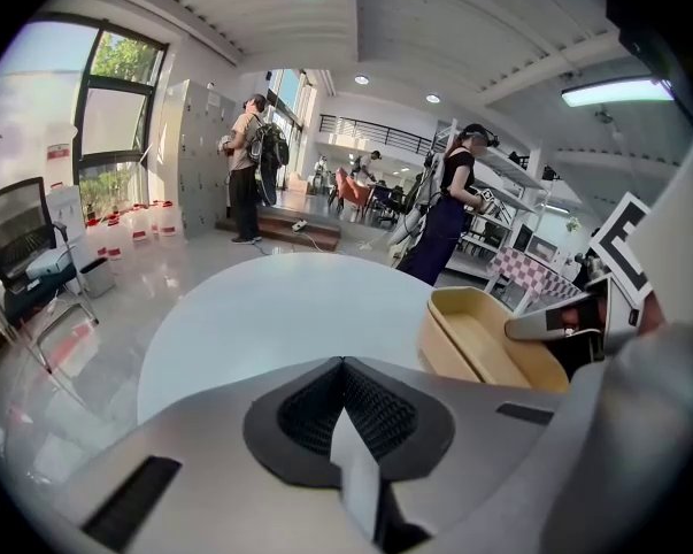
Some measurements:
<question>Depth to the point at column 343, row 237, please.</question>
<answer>The camera is 279 cm from the point at column 343, row 237.</answer>
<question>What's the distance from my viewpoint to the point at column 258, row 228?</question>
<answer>The point at column 258, row 228 sits about 205 cm away.</answer>
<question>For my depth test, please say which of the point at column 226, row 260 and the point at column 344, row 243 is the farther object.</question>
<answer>The point at column 344, row 243 is further away.</answer>
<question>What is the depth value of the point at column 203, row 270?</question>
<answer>Somewhere near 128 cm.</answer>
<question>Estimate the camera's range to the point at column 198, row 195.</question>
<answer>The camera is 162 cm from the point at column 198, row 195.</answer>
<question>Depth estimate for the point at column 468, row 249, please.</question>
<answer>I'd estimate 315 cm.</answer>
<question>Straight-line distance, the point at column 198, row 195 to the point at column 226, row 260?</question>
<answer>~107 cm</answer>
